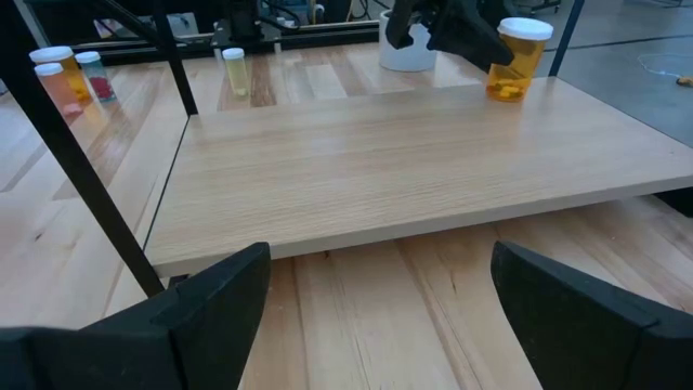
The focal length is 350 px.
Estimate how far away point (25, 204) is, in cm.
32.1
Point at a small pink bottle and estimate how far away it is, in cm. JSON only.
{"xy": [49, 70], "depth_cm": 43.2}
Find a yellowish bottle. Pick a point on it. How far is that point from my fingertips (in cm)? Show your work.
Where the fingertips would meet: pixel (383, 256), depth ≈ 10.9 cm
Yellowish bottle: pixel (234, 54), depth ≈ 48.9 cm
Forward = object depth - fingertip depth = 48.9 - 10.9 = 38.0 cm
Right of the fingertips ≈ -17.2 cm
Down from the fingertips ≈ -21.7 cm
Distance = √(forward² + right² + down²) = √(38.0² + (-17.2)² + (-21.7)²) = 47.0 cm
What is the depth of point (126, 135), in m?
0.418
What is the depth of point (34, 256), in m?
0.271
